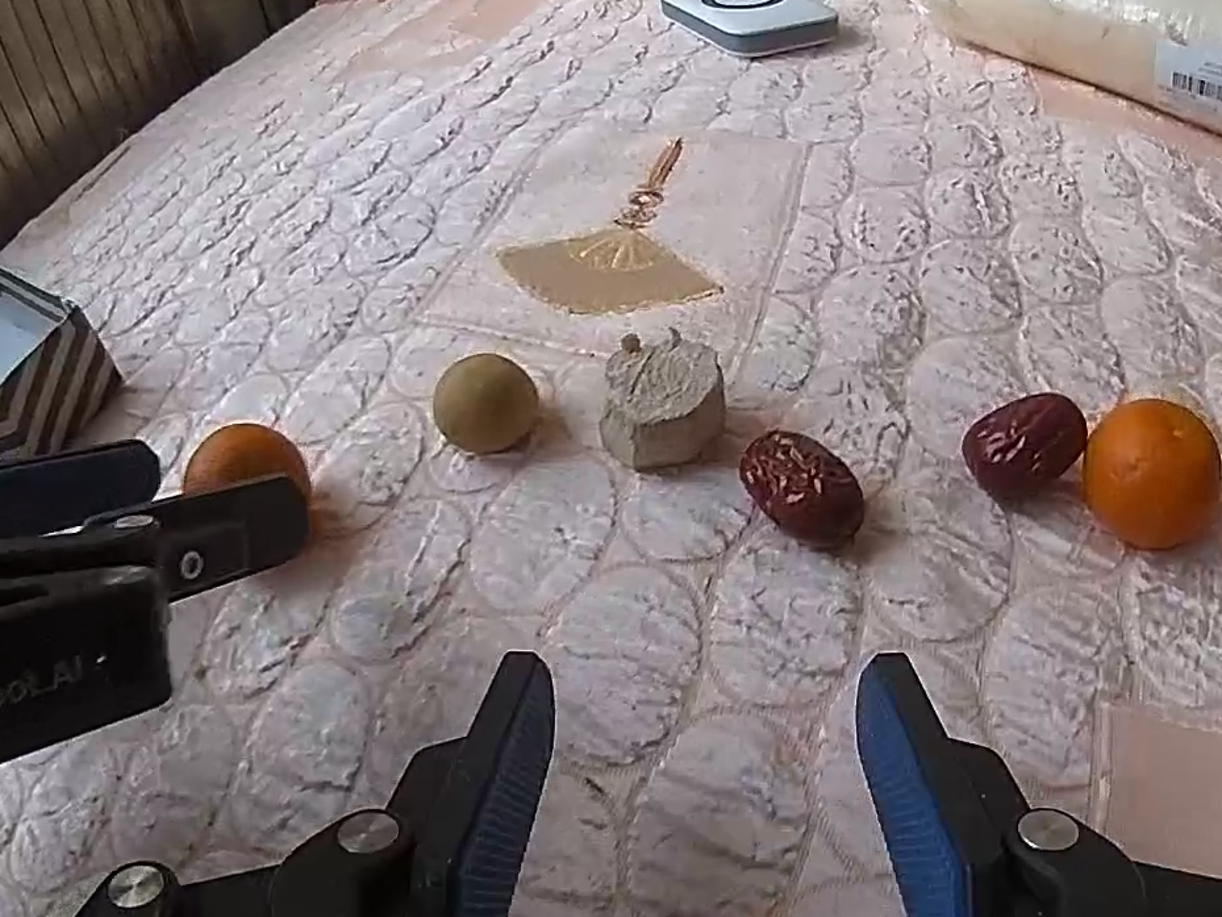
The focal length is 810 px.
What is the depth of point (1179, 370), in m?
0.191
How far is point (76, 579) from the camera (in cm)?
8.6
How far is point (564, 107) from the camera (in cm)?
32.1
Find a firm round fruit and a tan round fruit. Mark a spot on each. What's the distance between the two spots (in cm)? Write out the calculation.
Firm round fruit: at (1148, 471), depth ≈ 14.5 cm
Tan round fruit: at (484, 407), depth ≈ 18.4 cm
Gap across the image ≈ 14.0 cm
Depth gap = 18.4 - 14.5 = 3.9 cm
Total distance = √(gap across the image² + depth gap²) = √(14.0² + 3.9²) = 14.5 cm
